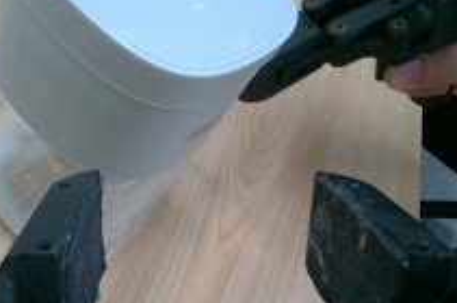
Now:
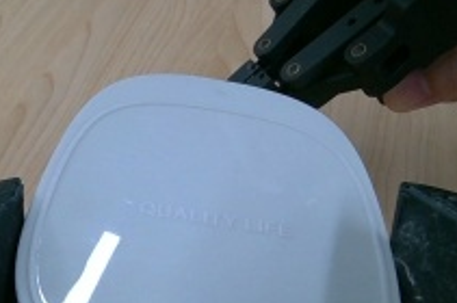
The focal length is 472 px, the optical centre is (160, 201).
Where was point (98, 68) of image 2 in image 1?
out of view
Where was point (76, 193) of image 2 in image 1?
out of view
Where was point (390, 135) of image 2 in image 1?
hidden
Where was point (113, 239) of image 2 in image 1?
out of view
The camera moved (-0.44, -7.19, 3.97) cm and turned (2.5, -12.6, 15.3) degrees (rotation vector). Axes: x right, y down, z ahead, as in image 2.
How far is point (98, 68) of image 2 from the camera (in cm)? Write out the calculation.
In image 1: out of view, so can't triangulate
Estimated depth ≈ 31.1 cm
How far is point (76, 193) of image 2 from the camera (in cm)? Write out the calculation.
In image 1: out of view, so can't triangulate
Estimated depth ≈ 9.0 cm
